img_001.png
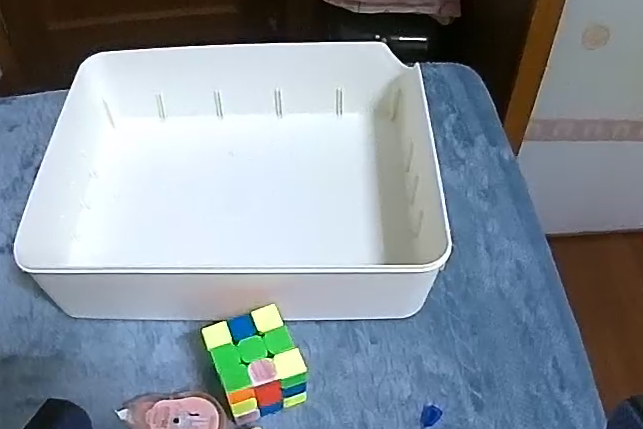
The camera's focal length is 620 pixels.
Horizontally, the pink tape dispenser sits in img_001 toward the left.
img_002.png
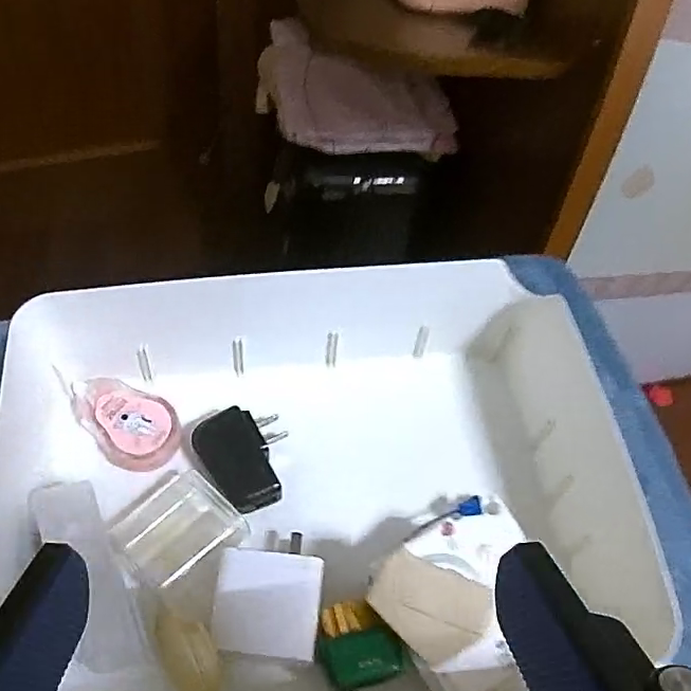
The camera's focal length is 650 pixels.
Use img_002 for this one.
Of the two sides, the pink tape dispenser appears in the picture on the left.
